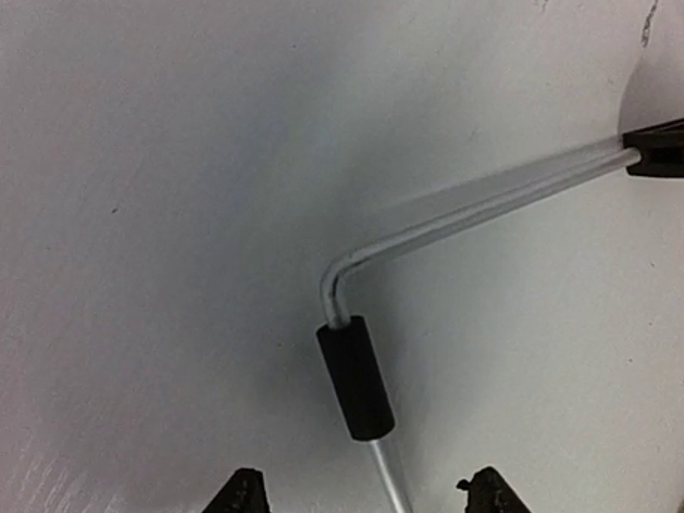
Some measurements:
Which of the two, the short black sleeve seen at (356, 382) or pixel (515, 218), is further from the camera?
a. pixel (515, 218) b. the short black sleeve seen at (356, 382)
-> a.
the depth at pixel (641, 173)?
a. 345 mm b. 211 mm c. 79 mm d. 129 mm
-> d.
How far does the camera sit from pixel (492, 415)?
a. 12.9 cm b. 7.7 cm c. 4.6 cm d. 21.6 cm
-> a.
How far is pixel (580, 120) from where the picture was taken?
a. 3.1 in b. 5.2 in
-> b.
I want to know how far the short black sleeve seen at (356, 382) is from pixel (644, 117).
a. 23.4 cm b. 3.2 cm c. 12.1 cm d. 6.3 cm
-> c.
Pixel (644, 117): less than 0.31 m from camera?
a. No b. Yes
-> b.
